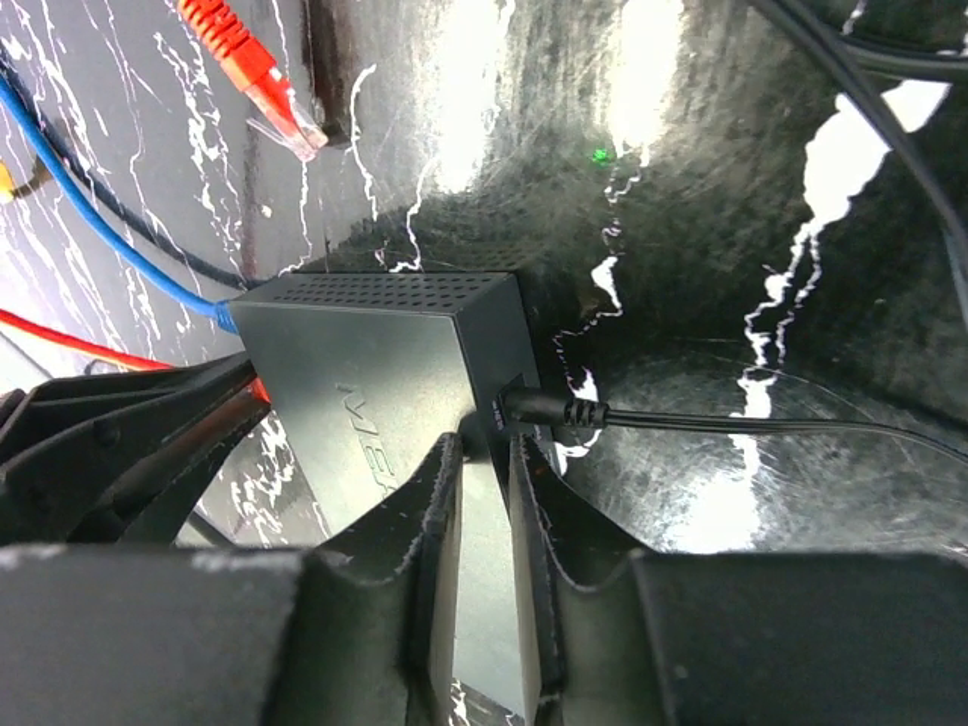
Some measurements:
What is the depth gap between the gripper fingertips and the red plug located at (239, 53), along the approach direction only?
About 7.2 cm.
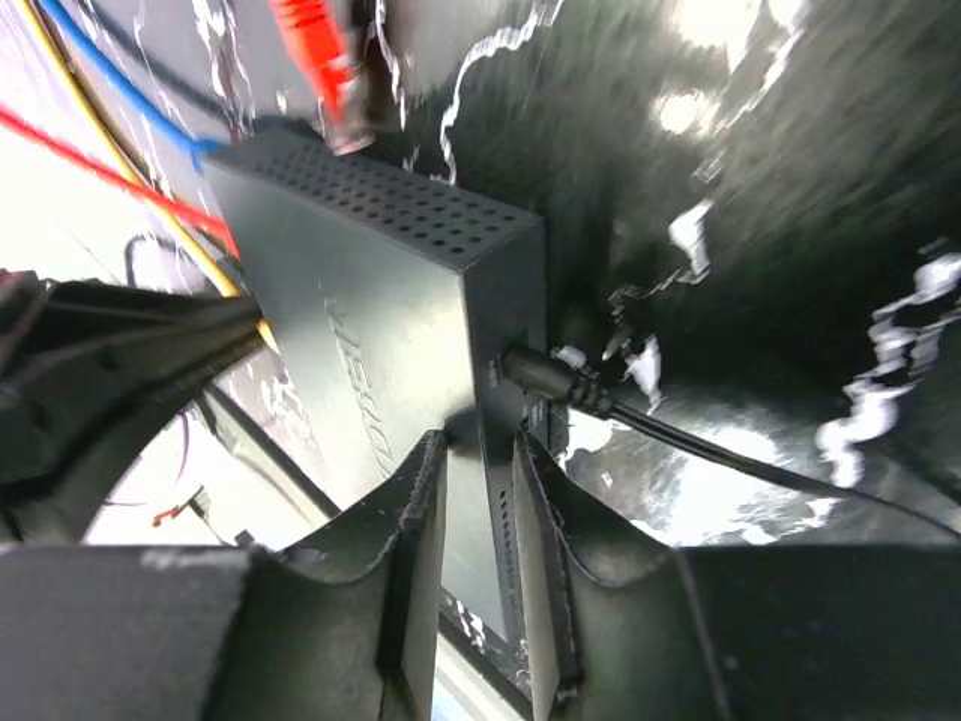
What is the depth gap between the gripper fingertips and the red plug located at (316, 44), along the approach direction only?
About 4.5 cm.
